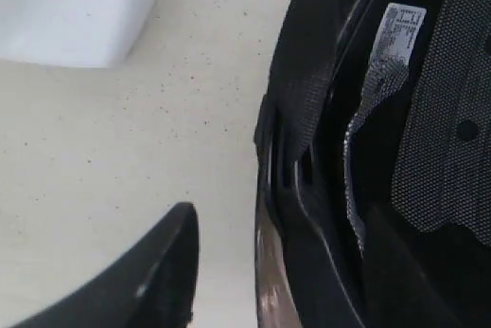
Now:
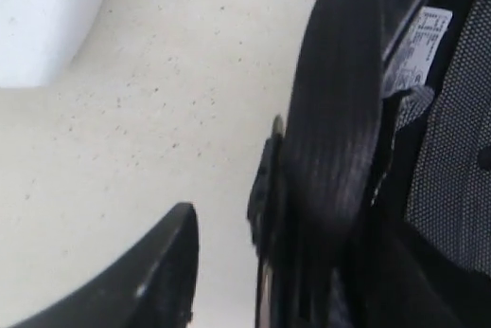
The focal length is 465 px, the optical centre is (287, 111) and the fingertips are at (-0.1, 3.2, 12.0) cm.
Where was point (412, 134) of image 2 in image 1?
[399, 109]
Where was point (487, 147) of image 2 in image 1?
[465, 121]
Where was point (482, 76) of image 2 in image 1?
[455, 61]
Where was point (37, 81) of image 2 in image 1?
[101, 63]
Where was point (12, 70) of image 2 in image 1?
[84, 53]
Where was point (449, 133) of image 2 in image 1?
[430, 108]
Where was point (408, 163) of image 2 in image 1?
[396, 134]
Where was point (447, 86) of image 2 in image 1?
[426, 69]
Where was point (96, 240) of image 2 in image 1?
[141, 198]
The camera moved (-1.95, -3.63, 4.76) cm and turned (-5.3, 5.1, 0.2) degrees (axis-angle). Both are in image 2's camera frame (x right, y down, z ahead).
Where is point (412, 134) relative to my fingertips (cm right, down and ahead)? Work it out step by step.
Same point in image 1: (399, 109)
Lens distortion: small
Without the rotation = (399, 109) rotated by (5.3, -5.1, -0.2) degrees = (356, 66)
Parallax in y = 66 - 134 = -68 px
Pixels from centre = 66 - 111 = -45 px
Depth = (focal length * move down - pixels from centre * move ahead) / parallax = (465 * (-3.63) - (-45) * 4.76) / (-68) = (-1687.95 - (-214.2)) / (-68) = -1473.75 / (-68) = 21.7 cm
Right of the camera = (x - centre x) * depth / focal length = (412 - 287) * 21.7 / 465 = 5.8 cm
Down from the camera = (y - centre y) * depth / focal length = (134 - 111) * 21.7 / 465 = 1.1 cm
From the fingertips = (right, down, depth) - fingertips = (5.8, 1.1, 21.7) - (-0.1, 3.2, 12.0) = (5.9, -2.1, 9.7) cm
Between the fingers? no
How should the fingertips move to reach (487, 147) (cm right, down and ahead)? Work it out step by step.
Same point in image 1: (465, 121)
Lens distortion: small
Without the rotation = (465, 121) rotated by (5.3, -5.1, -0.2) degrees = (419, 78)
Parallax in y = 78 - 147 = -69 px
Pixels from centre = 78 - 111 = -33 px
Depth = (focal length * move down - pixels from centre * move ahead) / parallax = (465 * (-3.63) - (-33) * 4.76) / (-69) = (-1687.95 - (-157.08)) / (-69) = -1530.87 / (-69) = 22.2 cm
Right of the camera = (x - centre x) * depth / focal length = (487 - 287) * 22.2 / 465 = 9.5 cm
Down from the camera = (y - centre y) * depth / focal length = (147 - 111) * 22.2 / 465 = 1.7 cm
From the fingertips = (right, down, depth) - fingertips = (9.5, 1.7, 22.2) - (-0.1, 3.2, 12.0) = (9.6, -1.5, 10.2) cm
Between the fingers? no
